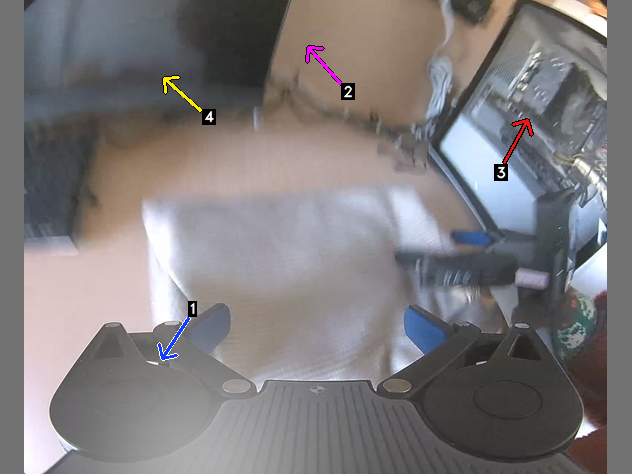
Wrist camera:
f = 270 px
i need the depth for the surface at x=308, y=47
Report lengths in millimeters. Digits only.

341

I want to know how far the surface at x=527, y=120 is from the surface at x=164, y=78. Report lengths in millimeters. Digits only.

494

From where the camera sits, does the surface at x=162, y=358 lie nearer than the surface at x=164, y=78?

Yes.

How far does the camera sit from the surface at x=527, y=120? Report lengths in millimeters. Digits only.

309

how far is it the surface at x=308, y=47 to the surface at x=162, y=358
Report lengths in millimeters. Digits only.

435

